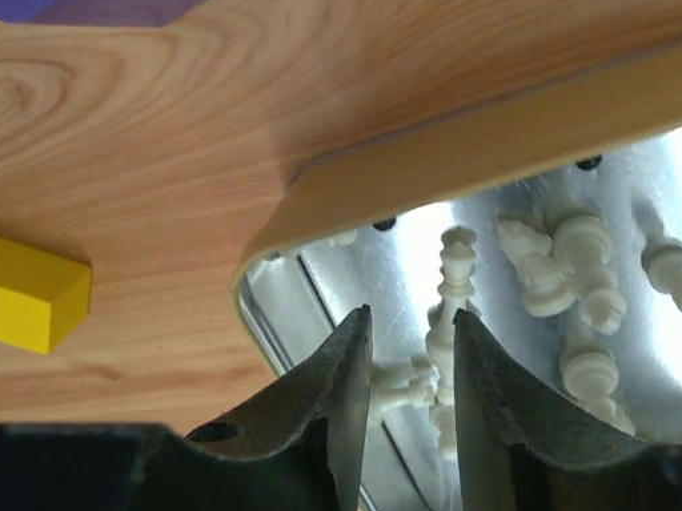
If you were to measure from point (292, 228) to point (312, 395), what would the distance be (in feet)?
0.205

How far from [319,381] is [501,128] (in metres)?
0.087

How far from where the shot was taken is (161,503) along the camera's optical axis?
0.035m

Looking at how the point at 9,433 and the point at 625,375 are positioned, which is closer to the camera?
the point at 9,433

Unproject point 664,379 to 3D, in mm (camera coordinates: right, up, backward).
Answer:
(122, -47, -203)

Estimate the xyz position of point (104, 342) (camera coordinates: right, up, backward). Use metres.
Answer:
(-0.093, -0.035, -0.244)

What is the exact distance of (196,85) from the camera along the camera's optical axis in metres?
0.185

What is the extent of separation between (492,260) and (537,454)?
5.29 inches

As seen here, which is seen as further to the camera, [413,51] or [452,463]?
[452,463]

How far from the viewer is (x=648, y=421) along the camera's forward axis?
8.40 inches

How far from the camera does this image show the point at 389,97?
0.577ft

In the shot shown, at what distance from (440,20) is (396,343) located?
0.365ft

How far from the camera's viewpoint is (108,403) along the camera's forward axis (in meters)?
0.262

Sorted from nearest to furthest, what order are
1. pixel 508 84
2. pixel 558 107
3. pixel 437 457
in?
pixel 558 107, pixel 508 84, pixel 437 457

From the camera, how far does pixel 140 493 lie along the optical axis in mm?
34

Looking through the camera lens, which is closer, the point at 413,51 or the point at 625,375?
the point at 413,51

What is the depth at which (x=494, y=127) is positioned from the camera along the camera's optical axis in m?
0.152

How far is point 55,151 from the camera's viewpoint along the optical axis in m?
0.205

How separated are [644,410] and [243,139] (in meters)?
0.180

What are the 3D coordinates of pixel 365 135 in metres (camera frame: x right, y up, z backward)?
(0.008, 0.038, -0.183)

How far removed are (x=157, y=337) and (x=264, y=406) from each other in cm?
16.2

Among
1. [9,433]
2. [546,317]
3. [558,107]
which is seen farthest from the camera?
[546,317]

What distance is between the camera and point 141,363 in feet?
0.811
